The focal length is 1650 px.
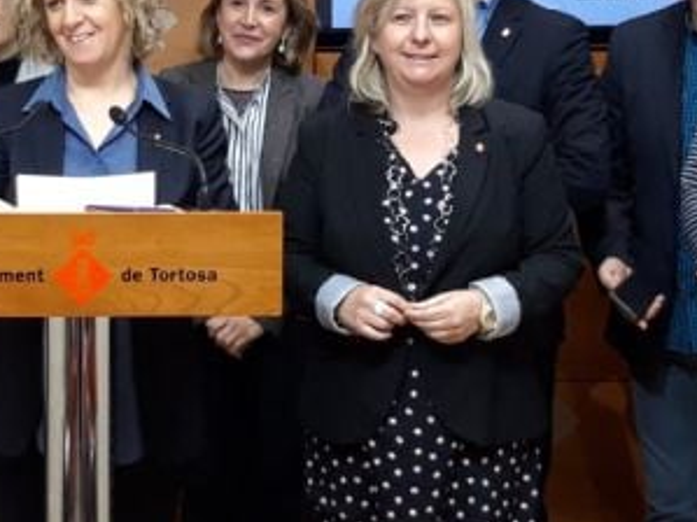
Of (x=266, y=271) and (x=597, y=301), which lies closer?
(x=266, y=271)

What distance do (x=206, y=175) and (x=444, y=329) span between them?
1.54 ft

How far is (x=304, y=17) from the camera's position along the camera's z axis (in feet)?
11.8

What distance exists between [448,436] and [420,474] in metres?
0.08

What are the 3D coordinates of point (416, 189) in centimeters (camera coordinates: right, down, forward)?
(11, -12, 287)

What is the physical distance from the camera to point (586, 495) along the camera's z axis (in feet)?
13.7

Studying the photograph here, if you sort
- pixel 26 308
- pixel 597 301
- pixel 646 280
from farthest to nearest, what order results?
pixel 597 301, pixel 646 280, pixel 26 308

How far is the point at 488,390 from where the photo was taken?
9.35ft

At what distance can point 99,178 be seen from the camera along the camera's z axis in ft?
7.95

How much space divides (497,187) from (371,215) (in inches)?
8.6

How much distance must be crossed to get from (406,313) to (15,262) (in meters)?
0.94

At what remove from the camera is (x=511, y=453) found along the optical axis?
9.58ft

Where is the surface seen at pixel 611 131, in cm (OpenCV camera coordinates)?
(54, -27, 351)

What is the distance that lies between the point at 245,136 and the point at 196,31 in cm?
60

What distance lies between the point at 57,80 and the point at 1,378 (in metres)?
0.51

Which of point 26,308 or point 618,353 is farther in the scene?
point 618,353

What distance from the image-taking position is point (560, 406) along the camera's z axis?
13.6 ft

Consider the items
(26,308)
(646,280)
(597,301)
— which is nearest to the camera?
(26,308)

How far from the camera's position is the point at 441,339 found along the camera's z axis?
109 inches

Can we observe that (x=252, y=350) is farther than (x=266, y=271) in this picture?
Yes

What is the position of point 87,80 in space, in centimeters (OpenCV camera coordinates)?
(-44, -30, 272)

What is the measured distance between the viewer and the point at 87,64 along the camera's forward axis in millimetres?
2679

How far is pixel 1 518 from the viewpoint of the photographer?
2814 millimetres
